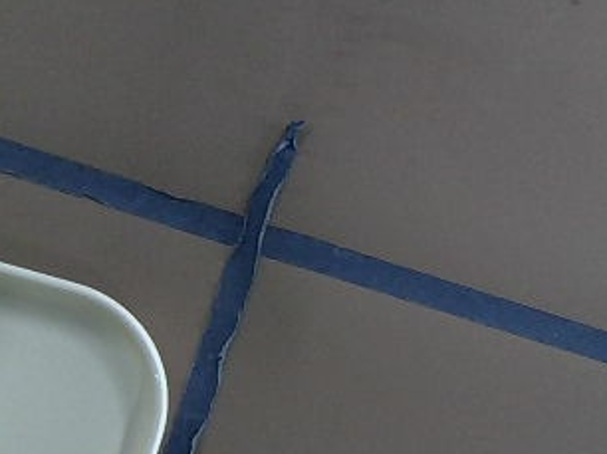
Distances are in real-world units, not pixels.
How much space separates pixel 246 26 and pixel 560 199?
114 mm

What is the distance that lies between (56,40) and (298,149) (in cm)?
7.9

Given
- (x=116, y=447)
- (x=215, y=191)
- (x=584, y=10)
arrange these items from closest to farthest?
(x=116, y=447) → (x=215, y=191) → (x=584, y=10)

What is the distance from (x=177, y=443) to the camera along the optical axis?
10.70 inches

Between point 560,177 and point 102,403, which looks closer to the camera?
point 102,403

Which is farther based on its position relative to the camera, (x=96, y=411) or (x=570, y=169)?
(x=570, y=169)

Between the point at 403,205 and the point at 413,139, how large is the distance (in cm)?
2.2

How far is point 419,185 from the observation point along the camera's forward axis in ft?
0.960

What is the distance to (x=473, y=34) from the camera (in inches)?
11.96

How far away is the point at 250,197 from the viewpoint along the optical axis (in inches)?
11.32

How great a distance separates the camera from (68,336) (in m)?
0.272

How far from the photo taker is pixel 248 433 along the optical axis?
0.899 ft

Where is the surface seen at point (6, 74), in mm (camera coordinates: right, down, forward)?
(-87, -45, 289)

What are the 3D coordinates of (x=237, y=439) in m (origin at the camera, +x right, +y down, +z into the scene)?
(-0.020, 0.063, 0.274)

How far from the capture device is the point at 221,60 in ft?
0.968

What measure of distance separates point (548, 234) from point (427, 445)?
7.8 centimetres

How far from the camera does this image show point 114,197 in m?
0.284

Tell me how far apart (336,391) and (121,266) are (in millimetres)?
74

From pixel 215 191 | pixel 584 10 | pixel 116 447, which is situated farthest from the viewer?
pixel 584 10

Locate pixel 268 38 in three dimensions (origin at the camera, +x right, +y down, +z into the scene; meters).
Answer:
(-0.010, -0.059, 0.298)

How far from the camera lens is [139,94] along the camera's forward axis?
0.291 metres

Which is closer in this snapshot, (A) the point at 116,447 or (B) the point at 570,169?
(A) the point at 116,447

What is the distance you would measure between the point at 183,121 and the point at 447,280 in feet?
0.311
